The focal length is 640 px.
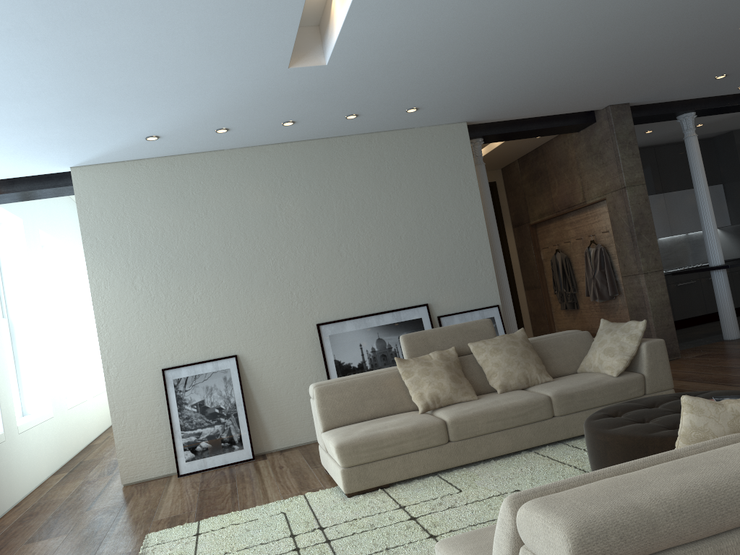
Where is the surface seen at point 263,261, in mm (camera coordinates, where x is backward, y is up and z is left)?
(-6325, 153, 1052)

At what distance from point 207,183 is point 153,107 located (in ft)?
4.75

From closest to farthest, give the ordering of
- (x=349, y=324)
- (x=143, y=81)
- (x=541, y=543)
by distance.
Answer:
(x=541, y=543), (x=143, y=81), (x=349, y=324)

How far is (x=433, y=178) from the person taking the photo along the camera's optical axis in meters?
6.81

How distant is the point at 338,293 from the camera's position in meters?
6.47

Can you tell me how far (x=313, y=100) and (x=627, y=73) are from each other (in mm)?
3150

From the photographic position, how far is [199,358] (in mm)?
6110

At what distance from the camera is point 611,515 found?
134 cm

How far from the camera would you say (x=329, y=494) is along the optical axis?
4295mm

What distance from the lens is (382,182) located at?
668cm

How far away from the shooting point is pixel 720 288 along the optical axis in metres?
8.02

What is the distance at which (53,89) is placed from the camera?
4231mm

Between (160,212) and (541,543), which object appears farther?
(160,212)

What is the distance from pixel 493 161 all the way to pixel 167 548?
23.8 ft

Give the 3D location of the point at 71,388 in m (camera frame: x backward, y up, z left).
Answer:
(-9.56, -1.65, 4.46)

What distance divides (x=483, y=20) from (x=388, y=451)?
298 centimetres

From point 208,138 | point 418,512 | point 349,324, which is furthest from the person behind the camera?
point 349,324

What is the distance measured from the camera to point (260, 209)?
6.37 m

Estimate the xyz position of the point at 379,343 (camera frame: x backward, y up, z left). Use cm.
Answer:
(-645, -67, -10)

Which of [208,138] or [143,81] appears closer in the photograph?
[143,81]

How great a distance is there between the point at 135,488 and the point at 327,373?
6.54 feet

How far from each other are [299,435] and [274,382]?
57 cm

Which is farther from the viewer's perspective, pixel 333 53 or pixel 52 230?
pixel 52 230
